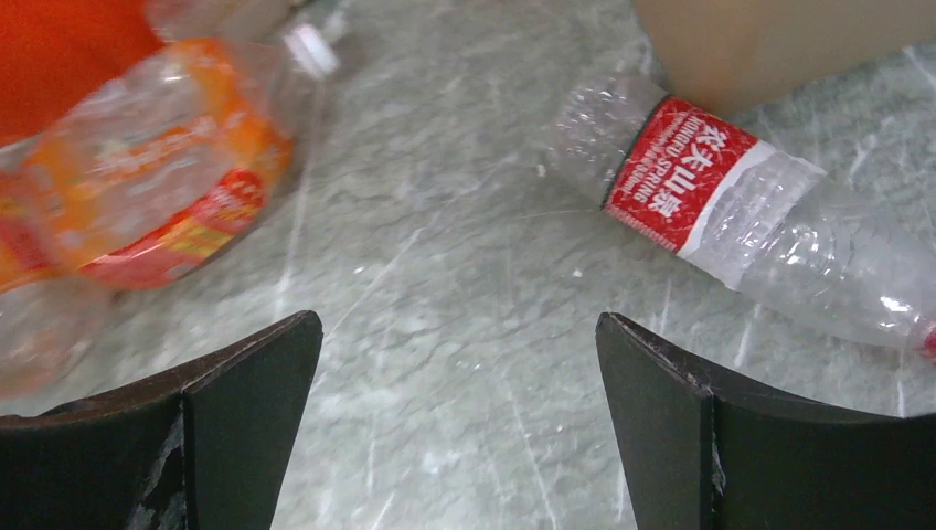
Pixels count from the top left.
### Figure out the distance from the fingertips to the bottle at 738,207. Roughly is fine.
0.16 metres

